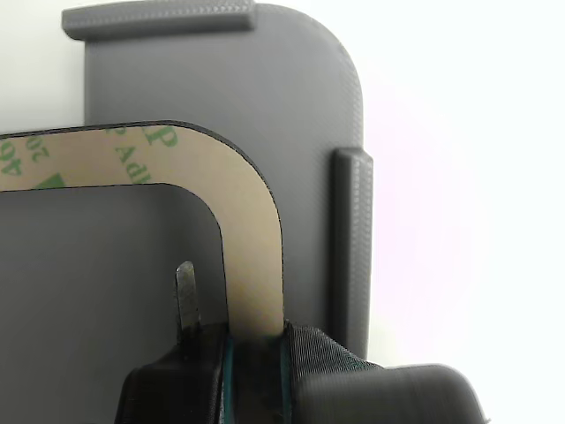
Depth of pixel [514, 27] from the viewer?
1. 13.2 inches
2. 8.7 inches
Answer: 2.
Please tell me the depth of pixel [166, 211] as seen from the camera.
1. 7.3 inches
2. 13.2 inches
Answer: 1.
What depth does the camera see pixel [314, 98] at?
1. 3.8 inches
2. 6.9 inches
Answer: 2.
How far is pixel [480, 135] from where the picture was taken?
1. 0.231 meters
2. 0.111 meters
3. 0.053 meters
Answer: 1.
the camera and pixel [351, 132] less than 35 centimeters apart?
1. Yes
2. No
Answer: 1.
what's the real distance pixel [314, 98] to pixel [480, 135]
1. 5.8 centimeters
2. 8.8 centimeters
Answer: 2.
